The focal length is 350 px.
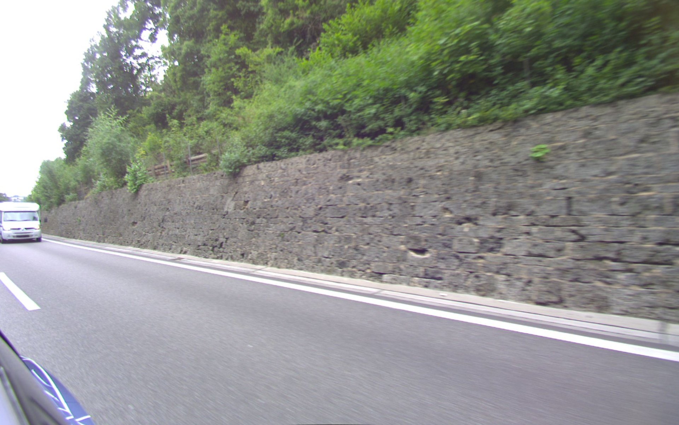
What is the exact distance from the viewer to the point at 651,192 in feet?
15.9

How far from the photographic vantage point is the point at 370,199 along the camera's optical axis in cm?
792

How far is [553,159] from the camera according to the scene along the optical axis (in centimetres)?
574

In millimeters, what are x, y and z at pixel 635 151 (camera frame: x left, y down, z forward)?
(-4293, -823, 5032)

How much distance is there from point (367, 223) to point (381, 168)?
4.06 ft

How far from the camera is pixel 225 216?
11.8 meters

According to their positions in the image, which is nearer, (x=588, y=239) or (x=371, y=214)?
(x=588, y=239)

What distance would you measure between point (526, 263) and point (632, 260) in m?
1.28

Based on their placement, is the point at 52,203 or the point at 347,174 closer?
the point at 347,174

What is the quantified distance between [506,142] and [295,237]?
5405mm

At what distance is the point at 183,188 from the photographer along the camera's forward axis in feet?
47.4

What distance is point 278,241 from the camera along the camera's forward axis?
31.8 ft

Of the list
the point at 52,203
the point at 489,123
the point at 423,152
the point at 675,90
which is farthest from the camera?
the point at 52,203

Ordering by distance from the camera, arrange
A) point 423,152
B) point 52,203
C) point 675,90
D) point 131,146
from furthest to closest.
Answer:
point 52,203
point 131,146
point 423,152
point 675,90

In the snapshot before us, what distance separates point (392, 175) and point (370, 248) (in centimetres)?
162

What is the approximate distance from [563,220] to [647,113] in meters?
1.83

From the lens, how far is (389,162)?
786cm

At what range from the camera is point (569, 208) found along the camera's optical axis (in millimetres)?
5421

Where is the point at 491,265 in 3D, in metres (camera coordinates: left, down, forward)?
(-2.61, 0.87, 5.88)

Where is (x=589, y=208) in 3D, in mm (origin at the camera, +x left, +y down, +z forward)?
(-3787, -45, 5238)

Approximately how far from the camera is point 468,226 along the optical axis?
636 centimetres

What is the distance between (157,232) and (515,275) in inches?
556

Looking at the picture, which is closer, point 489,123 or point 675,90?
point 675,90
